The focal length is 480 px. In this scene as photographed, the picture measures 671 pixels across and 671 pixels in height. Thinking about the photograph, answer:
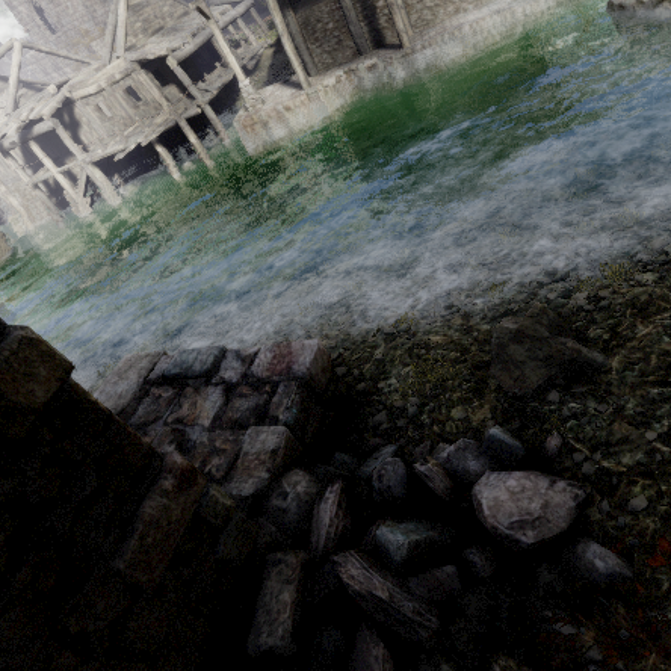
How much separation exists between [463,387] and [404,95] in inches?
646

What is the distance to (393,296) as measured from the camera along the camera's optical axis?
8.69 metres

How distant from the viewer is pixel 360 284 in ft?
31.5

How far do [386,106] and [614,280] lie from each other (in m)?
15.1

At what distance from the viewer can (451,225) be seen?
33.2 ft

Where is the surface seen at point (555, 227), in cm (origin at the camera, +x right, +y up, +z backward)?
(393, 193, -811)

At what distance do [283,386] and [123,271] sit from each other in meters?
15.3

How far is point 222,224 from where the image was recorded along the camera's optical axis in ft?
57.7

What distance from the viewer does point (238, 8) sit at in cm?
2925

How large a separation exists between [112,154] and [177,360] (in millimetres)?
26528

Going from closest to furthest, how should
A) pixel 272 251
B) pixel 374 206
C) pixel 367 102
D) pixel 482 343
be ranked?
pixel 482 343 → pixel 374 206 → pixel 272 251 → pixel 367 102

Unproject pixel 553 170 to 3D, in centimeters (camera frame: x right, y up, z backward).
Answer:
(485, 367, -996)

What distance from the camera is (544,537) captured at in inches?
145

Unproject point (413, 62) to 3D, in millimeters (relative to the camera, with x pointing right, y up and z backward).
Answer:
(3247, 11343, -18724)

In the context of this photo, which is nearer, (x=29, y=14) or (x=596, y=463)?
(x=596, y=463)

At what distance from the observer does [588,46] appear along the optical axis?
46.1 ft

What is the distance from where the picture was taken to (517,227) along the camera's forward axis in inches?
344

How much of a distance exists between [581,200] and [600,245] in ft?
6.42

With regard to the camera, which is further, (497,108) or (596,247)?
(497,108)

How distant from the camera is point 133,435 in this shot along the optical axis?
328cm

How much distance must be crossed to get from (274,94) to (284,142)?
314 cm

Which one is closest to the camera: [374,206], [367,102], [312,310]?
[312,310]

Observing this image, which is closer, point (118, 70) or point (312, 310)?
point (312, 310)
